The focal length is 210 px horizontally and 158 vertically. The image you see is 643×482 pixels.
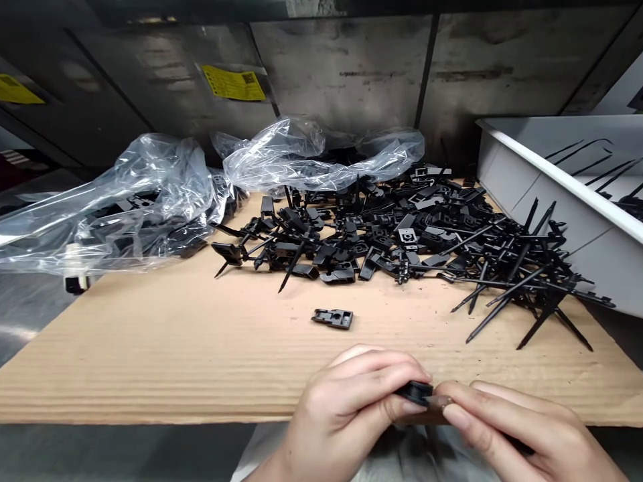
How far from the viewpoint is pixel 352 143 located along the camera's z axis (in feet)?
1.370

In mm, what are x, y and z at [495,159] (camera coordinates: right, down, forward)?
(288, -181, 308)

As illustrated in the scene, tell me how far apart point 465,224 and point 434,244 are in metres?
0.063

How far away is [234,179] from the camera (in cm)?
29.7

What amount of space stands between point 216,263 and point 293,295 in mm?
127

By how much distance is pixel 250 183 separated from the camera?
299 millimetres

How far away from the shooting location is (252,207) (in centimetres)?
39.9

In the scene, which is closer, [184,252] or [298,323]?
[298,323]

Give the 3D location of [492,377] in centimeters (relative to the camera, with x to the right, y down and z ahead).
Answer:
(13.9, 14.9, 15.2)

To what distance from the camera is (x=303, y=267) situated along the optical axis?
0.832 ft

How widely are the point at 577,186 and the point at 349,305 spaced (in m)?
0.275

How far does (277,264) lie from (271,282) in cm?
2.8

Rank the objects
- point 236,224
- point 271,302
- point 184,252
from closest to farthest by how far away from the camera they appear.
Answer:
1. point 271,302
2. point 184,252
3. point 236,224

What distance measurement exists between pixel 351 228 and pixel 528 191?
248 mm

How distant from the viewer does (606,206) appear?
0.456ft

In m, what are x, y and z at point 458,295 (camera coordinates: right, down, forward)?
(0.148, 0.080, 0.209)

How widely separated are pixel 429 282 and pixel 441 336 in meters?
0.071

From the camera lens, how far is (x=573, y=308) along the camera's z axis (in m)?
0.175

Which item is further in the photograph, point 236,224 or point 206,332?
point 236,224

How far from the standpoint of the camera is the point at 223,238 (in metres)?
0.343

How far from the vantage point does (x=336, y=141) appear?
16.40 inches

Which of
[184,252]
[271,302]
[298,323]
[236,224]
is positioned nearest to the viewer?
[298,323]
